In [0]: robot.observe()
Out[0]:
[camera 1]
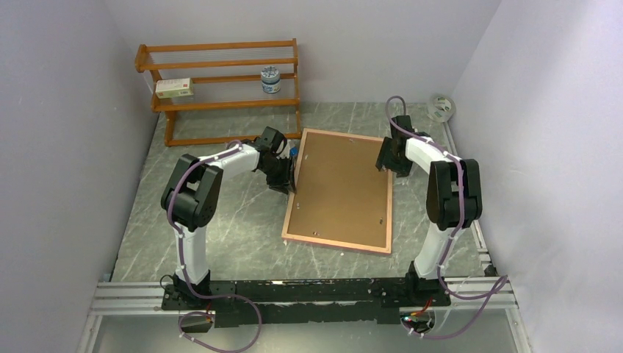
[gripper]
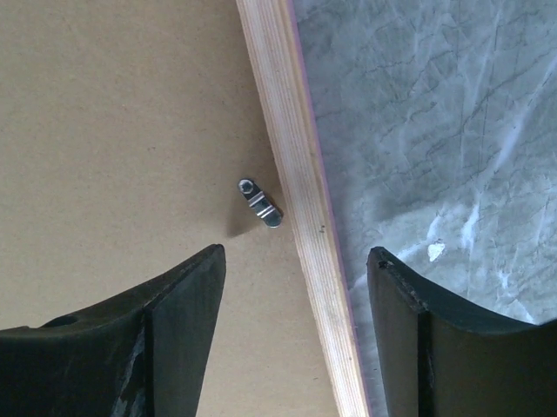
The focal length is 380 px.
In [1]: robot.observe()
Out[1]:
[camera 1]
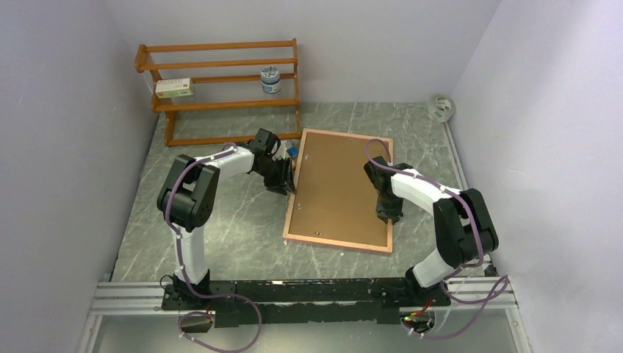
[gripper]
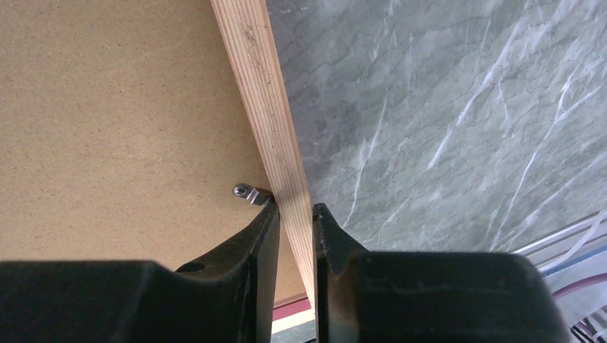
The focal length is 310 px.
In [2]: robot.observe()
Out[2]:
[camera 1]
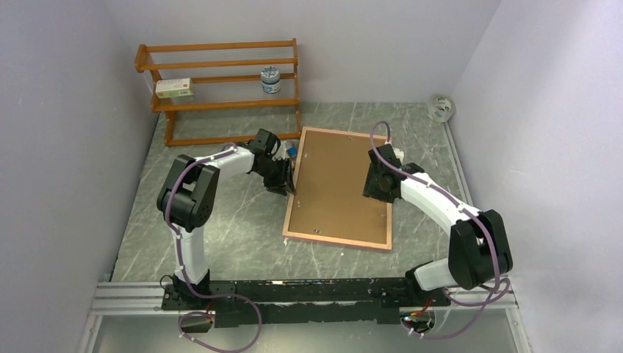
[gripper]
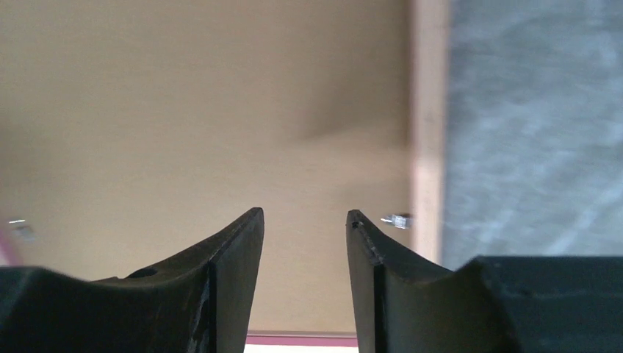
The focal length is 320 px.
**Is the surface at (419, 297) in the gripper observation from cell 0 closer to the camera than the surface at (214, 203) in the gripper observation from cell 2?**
yes

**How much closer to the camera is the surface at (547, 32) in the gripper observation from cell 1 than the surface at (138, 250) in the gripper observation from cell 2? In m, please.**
0.10 m

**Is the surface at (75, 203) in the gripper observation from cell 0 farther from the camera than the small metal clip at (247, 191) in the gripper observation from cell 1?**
yes

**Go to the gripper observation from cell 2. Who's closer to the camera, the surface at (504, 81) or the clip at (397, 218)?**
the surface at (504, 81)

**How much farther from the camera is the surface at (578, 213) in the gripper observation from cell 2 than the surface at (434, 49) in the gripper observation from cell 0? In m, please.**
0.07 m

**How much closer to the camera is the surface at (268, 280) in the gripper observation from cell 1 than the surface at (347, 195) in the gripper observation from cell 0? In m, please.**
0.05 m

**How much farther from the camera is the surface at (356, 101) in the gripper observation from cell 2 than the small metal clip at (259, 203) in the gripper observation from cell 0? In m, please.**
0.03 m

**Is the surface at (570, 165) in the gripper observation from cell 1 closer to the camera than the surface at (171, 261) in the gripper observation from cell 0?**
no

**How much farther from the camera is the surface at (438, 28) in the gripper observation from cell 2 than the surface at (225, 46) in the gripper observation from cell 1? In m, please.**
0.06 m

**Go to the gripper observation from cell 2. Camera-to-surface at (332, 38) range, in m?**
around 0.18 m

